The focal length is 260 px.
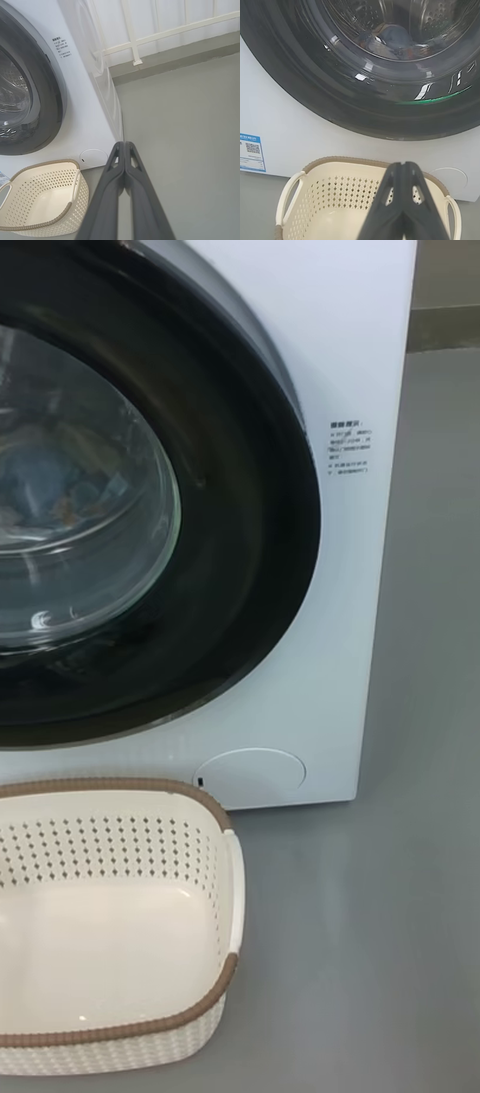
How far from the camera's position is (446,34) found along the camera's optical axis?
385mm

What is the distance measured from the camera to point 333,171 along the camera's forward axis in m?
0.516

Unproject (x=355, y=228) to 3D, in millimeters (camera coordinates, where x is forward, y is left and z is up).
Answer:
(540, 8, -223)

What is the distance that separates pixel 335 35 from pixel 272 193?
0.355m

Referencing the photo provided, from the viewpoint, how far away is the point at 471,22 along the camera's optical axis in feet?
1.176

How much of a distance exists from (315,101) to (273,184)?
10.38 inches

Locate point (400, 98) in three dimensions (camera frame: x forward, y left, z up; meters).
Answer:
(0.410, -0.066, 0.033)

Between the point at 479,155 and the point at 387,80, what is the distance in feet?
0.834

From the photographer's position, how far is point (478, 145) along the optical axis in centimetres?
48.4

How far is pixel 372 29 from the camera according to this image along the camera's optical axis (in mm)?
410

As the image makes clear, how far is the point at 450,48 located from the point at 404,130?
15.2 centimetres

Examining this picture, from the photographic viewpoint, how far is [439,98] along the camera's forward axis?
0.397 meters

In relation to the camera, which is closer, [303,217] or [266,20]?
[266,20]

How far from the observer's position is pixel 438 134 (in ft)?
1.372

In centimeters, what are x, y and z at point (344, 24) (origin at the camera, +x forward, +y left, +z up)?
(41.0, 2.2, 14.7)

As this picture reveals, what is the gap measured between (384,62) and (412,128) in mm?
120

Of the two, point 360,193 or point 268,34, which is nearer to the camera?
point 268,34

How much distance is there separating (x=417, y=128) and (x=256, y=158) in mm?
340

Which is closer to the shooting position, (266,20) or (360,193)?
(266,20)

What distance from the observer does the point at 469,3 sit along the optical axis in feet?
1.141

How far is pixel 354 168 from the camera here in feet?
1.700
